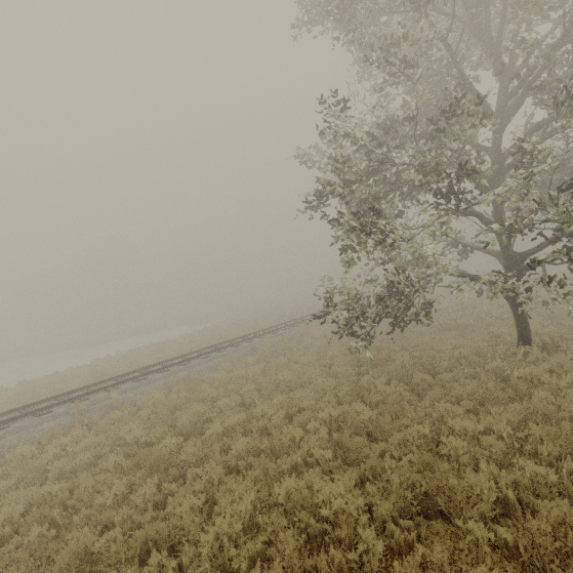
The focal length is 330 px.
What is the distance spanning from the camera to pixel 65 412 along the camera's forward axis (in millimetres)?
12180

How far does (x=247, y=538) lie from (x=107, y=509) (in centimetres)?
258

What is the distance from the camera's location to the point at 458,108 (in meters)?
7.69

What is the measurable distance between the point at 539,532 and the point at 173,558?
4.74m

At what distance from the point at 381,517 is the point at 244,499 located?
6.89ft

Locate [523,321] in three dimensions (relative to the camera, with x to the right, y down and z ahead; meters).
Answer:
(7.80, 1.17, 10.38)

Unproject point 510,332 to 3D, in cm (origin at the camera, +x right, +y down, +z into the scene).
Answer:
(908, 189, 1275)

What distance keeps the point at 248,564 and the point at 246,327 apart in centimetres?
2709

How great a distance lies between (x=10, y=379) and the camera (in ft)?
104

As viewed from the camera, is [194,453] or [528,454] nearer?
[528,454]

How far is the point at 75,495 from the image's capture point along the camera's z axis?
6.81m

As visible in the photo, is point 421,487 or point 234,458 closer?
point 421,487

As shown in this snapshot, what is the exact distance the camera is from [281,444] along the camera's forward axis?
281 inches

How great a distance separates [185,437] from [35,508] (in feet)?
10.8

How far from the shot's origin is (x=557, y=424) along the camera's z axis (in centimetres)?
591

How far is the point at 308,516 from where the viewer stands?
4747mm

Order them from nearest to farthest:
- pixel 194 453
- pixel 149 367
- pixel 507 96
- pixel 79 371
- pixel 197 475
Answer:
1. pixel 197 475
2. pixel 194 453
3. pixel 507 96
4. pixel 149 367
5. pixel 79 371

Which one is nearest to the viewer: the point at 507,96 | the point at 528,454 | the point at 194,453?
the point at 528,454

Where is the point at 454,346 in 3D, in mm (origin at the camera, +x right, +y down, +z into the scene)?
(6673, 2426, 12574)

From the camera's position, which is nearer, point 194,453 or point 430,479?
point 430,479
